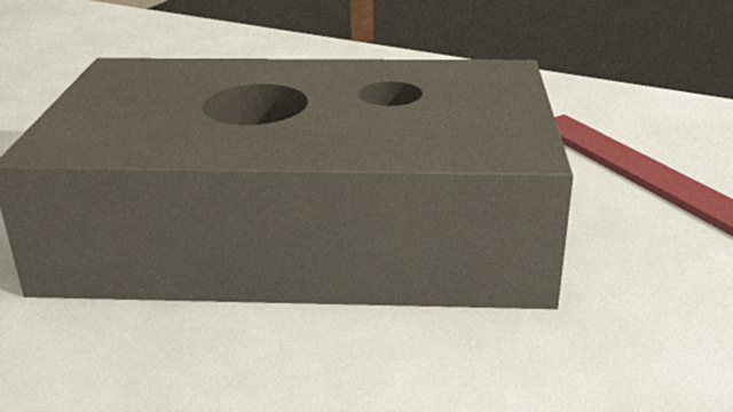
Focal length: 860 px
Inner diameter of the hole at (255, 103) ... 4 centimetres
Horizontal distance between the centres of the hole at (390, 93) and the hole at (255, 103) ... 5 centimetres
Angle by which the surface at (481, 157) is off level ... 0°
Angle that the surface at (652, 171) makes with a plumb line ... 90°
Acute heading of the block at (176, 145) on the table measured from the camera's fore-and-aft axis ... 86°
